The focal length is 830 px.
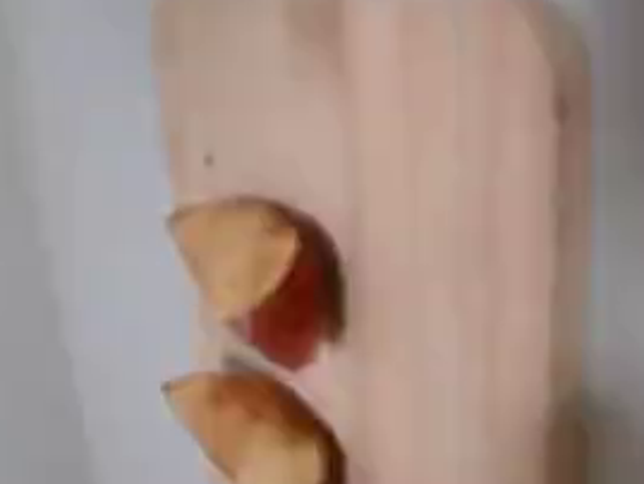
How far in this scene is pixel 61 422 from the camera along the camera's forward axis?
13.44 inches

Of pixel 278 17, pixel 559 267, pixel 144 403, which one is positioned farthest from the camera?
pixel 144 403

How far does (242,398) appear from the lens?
158 millimetres

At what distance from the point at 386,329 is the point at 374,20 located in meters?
0.047

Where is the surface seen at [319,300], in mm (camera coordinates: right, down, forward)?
(0, 10, 139)

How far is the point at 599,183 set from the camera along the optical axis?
10.2 centimetres

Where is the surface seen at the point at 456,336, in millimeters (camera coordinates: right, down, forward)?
(20, 14, 119)

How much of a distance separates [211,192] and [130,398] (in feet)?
0.459

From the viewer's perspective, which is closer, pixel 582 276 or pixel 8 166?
pixel 582 276

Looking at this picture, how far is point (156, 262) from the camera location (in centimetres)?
23.8

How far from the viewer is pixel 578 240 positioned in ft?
0.340

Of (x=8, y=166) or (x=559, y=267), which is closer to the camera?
(x=559, y=267)

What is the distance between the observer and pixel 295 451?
0.147 m

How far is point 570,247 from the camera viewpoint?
102 mm

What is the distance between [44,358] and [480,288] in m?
0.257

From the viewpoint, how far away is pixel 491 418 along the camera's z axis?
0.383 feet

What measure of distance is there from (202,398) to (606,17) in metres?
0.103

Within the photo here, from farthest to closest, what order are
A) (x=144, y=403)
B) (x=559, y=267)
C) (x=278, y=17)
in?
1. (x=144, y=403)
2. (x=278, y=17)
3. (x=559, y=267)

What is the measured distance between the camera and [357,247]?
0.134 m

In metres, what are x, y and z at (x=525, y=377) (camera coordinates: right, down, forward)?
(0.028, 0.018, 0.110)

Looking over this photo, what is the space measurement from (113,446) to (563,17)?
26.4 cm

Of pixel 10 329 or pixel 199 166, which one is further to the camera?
pixel 10 329

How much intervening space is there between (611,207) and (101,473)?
0.287 m
